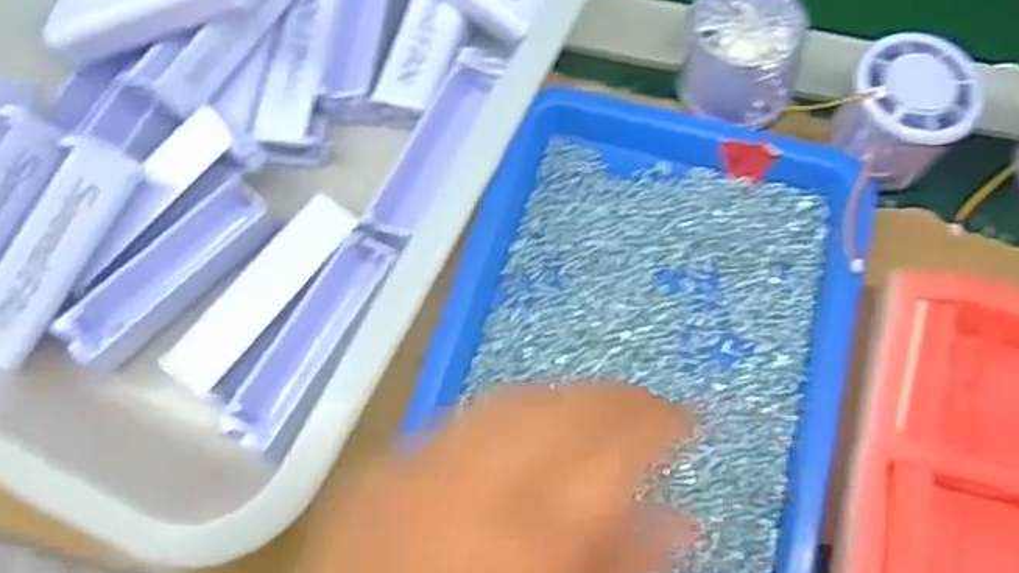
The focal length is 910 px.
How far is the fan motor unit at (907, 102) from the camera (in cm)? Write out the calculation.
Edges: (854, 156), (963, 50)
True span ≈ 7.3 cm
Span in pixels = sqrt((963 - 854)^2 + (156 - 50)^2) = 152 px
Depth = focal length * true span / span in pixels = 910 * 7.3 / 152 = 43.7 cm
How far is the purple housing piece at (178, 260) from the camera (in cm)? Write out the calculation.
Edges: (70, 357), (262, 196)
True span ≈ 11.6 cm
Span in pixels = sqrt((262 - 70)^2 + (357 - 196)^2) = 251 px
Depth = focal length * true span / span in pixels = 910 * 11.6 / 251 = 42.1 cm
